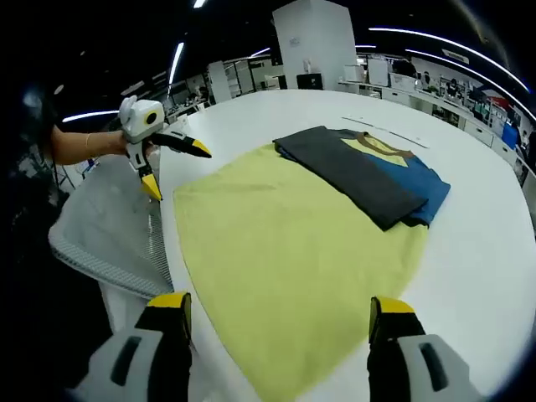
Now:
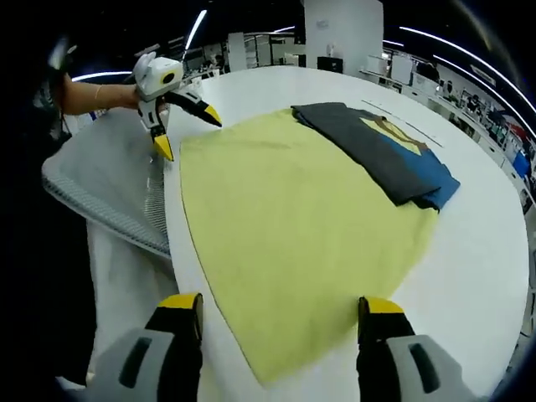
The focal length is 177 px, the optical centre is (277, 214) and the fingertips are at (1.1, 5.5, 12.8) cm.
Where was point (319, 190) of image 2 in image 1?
[305, 229]
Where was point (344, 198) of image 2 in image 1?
[330, 234]
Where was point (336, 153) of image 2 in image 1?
[320, 185]
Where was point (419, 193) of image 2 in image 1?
[406, 213]
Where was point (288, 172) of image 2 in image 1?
[275, 213]
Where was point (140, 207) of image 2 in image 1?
[139, 252]
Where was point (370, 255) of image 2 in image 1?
[358, 285]
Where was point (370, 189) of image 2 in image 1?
[356, 218]
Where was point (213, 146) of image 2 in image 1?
[203, 194]
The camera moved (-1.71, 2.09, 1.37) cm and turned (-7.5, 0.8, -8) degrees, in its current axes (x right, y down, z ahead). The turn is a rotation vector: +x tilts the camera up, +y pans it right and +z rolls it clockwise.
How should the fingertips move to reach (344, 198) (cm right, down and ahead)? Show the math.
In image 1: (330, 234)
Lens distortion: small
Corrected for the turn = (330, 234) rotated by (7.5, -0.8, 8) degrees = (325, 218)
Shift in y = 218 - 198 = 20 px
Pixels from centre = 218 - 214 = 4 px
Depth = (focal length * move down - pixels from centre * move ahead) / shift = (177 * 2.09 - 4 * 1.37) / 20 = (369.93 - 5.48) / 20 = 364.45 / 20 = 18.2 cm
Right of the camera ≈ 7.3 cm
Down from the camera ≈ -1.7 cm
From the fingertips = (right, down, depth) - fingertips = (7.3, -1.7, 18.2) - (1.1, 5.5, 12.8) = (6.2, -7.2, 5.4) cm
Between the fingers? no
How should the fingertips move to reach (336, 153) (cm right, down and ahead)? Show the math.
In image 1: (320, 185)
Lens distortion: too large to triangulate
Depth ≈ 22.7 cm
Right of the camera ≈ 8.2 cm
Down from the camera ≈ -8.5 cm
From the fingertips = (right, down, depth) - fingertips = (8.2, -8.5, 22.7) - (1.1, 5.5, 12.8) = (7.1, -14.0, 9.9) cm
Between the fingers? no
